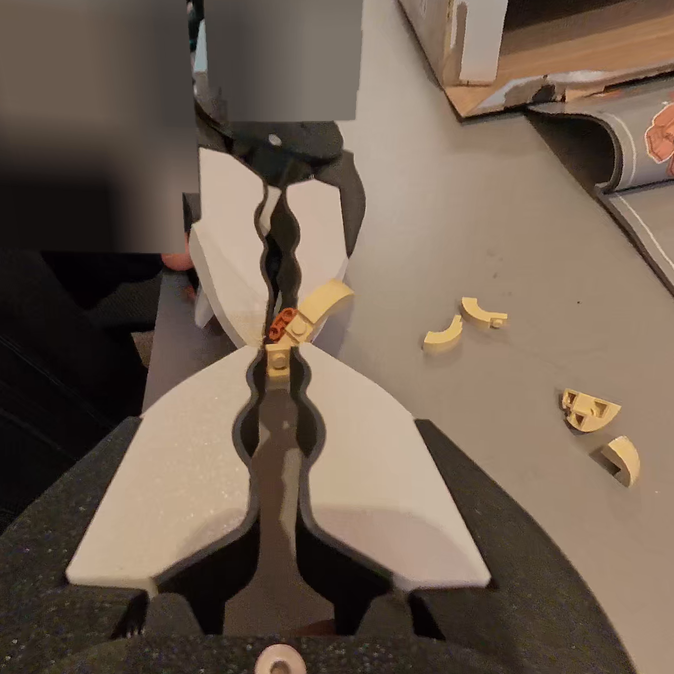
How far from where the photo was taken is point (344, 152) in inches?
8.80

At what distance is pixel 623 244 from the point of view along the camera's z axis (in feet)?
0.93

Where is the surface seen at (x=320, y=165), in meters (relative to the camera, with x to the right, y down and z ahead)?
(-0.011, -0.078, 0.209)

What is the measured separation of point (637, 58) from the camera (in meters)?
0.41

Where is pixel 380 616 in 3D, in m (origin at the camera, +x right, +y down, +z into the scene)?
(0.006, 0.039, 0.056)

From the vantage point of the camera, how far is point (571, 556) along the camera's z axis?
0.18m

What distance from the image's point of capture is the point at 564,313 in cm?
25.6

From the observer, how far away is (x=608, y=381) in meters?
0.23

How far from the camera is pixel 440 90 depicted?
432mm

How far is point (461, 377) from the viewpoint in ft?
0.78

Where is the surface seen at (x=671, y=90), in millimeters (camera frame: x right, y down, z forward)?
(202, -149, 315)

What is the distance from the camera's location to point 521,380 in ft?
0.76
